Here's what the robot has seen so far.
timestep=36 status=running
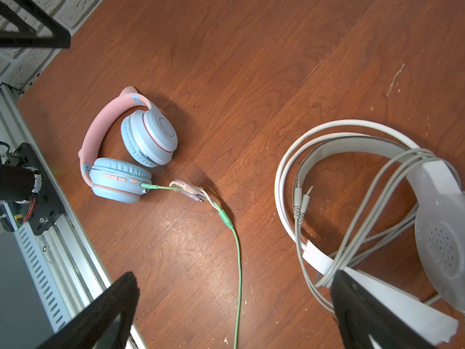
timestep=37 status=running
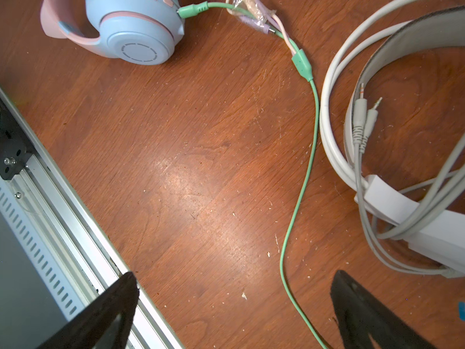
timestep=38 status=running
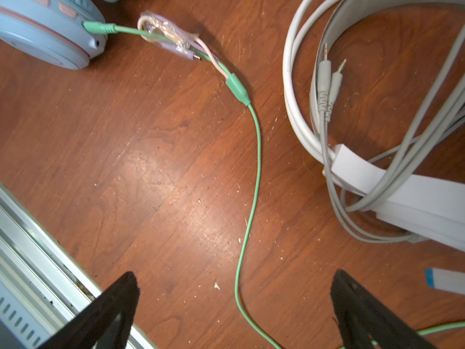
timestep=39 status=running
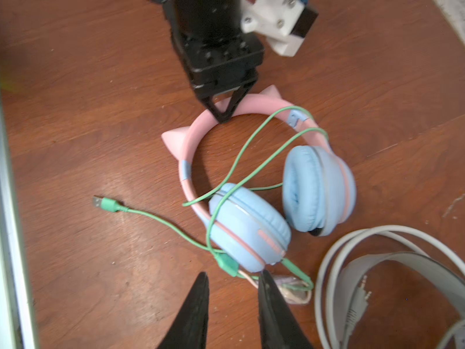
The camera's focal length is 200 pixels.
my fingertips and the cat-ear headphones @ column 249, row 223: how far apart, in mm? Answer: I'd put it at 77 millimeters.
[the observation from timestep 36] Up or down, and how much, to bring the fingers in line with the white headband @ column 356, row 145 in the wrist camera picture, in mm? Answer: The white headband @ column 356, row 145 is 2 millimeters up.
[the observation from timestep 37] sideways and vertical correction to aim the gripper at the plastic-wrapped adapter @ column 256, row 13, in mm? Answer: 29 millimeters right and 134 millimeters up, then it's aligned.
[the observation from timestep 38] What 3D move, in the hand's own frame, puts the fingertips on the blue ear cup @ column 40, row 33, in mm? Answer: The fingertips need to go 153 millimeters left, 109 millimeters up and 128 millimeters forward.
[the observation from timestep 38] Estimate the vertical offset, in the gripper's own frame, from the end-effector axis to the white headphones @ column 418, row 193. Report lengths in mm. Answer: You need 25 millimeters up.
